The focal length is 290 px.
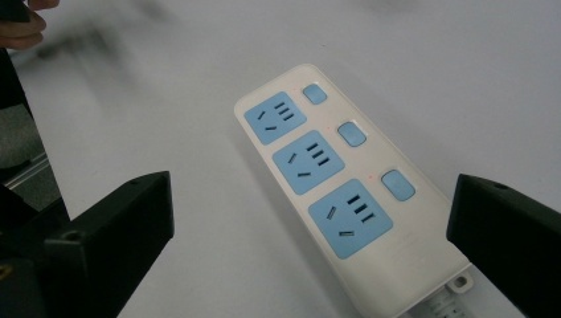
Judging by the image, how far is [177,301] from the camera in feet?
0.590

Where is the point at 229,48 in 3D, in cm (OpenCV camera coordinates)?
(-5.1, -11.0, 28.8)

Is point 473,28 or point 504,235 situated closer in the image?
point 504,235

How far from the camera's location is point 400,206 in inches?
5.93

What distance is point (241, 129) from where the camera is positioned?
235 mm

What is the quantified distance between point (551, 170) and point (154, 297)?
0.257 meters

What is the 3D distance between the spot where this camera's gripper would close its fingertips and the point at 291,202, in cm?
5.6

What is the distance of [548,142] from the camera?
17.8 centimetres

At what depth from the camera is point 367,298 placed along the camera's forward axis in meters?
0.134

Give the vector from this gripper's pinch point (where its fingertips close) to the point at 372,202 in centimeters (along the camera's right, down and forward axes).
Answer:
(4.1, 1.7, 4.2)

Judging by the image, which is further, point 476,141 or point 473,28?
point 473,28

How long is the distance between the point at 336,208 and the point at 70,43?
0.396 metres

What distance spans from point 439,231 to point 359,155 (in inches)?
2.25

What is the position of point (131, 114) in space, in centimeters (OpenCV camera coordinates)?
(-14.0, -4.2, 27.1)

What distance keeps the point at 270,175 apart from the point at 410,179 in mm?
94

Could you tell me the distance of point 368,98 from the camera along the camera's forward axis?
0.731 feet

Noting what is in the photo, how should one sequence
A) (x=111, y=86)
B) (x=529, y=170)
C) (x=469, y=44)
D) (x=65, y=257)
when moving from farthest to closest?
(x=111, y=86)
(x=469, y=44)
(x=529, y=170)
(x=65, y=257)

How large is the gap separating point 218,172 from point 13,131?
1463mm

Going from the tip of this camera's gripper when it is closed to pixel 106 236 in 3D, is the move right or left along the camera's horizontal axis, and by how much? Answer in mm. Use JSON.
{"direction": "left", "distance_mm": 46}

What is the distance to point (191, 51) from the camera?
0.981 ft

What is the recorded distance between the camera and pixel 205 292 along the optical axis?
179 mm

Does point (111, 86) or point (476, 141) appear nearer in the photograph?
point (476, 141)

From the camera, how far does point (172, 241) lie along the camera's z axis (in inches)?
7.85

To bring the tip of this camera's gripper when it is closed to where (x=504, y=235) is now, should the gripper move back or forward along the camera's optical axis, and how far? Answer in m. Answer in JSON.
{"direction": "back", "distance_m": 0.041}

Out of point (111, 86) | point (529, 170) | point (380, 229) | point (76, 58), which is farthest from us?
point (76, 58)

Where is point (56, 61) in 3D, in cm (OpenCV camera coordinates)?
(-27.1, -11.8, 34.5)

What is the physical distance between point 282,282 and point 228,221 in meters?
0.055
